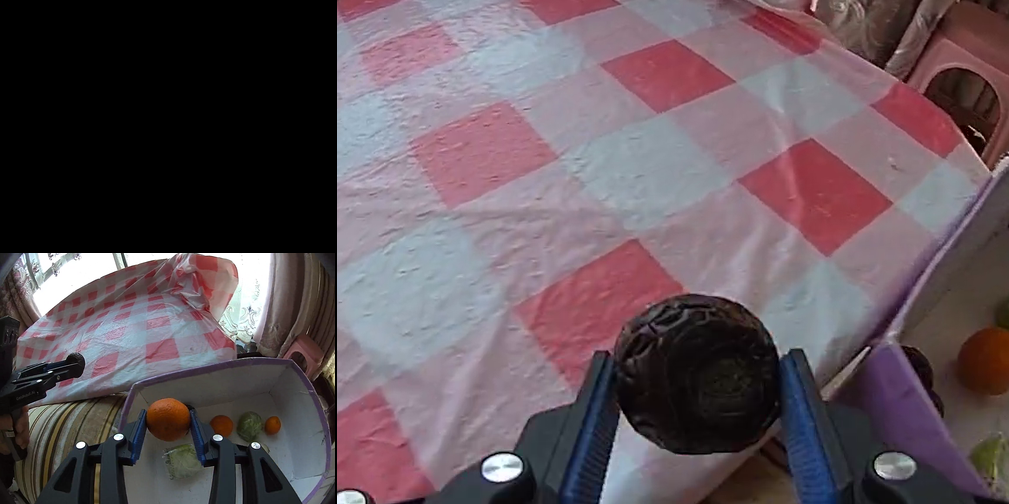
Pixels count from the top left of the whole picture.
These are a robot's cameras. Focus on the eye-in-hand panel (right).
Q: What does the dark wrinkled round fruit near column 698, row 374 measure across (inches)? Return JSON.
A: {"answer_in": 1.4}
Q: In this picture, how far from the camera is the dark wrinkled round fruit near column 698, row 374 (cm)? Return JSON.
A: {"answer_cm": 11.2}
